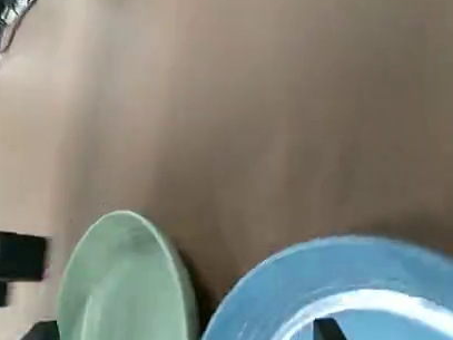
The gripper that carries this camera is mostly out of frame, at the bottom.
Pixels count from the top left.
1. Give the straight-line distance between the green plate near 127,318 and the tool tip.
about 20.5 cm
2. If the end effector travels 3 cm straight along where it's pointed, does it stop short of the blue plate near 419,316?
no
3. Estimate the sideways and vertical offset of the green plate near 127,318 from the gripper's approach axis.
left: 6.1 cm; down: 8.2 cm
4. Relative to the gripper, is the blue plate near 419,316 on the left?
no
